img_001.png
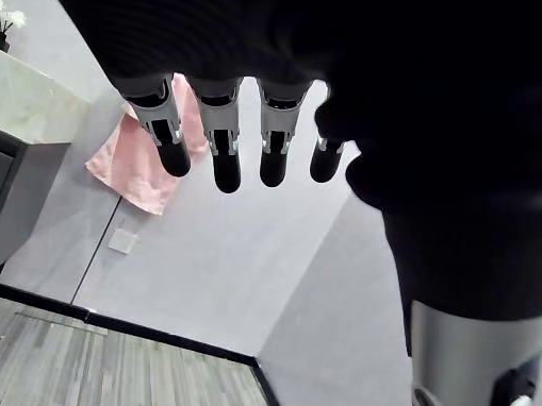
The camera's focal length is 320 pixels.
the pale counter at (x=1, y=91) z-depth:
66 cm.
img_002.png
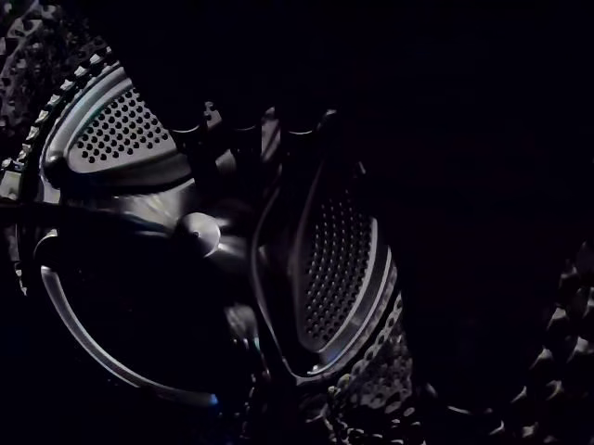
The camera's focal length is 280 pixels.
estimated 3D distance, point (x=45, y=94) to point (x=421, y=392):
52 cm.
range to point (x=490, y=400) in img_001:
7 cm.
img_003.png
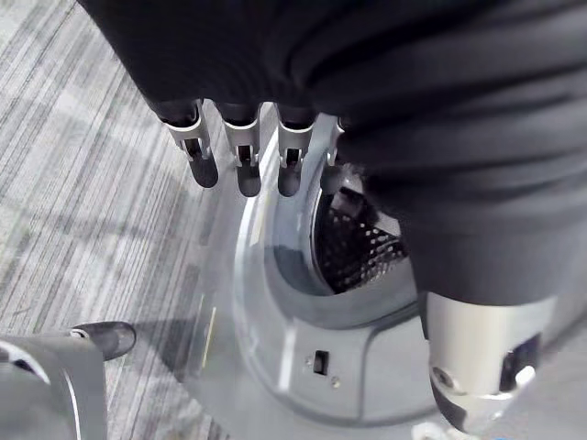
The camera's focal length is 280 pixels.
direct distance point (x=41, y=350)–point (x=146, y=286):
37 cm.
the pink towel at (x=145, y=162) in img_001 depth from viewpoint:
115 cm.
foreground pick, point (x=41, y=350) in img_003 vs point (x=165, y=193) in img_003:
Point (x=41, y=350) in img_003.
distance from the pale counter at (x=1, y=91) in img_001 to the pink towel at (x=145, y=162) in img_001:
50 cm.
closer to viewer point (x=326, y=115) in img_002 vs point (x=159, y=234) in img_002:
Point (x=326, y=115) in img_002.
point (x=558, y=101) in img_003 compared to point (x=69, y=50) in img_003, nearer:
Point (x=558, y=101) in img_003.
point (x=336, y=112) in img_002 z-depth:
8 cm.
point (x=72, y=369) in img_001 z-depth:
100 cm.
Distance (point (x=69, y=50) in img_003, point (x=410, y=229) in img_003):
85 cm.
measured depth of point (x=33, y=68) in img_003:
56 cm.
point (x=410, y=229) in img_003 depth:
7 cm.
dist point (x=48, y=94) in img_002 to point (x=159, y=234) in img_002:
35 cm.
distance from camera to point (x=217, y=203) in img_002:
17 cm.
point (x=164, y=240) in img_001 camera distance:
123 cm.
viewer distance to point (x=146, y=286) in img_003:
56 cm.
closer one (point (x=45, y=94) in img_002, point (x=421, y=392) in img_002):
Point (x=421, y=392) in img_002.
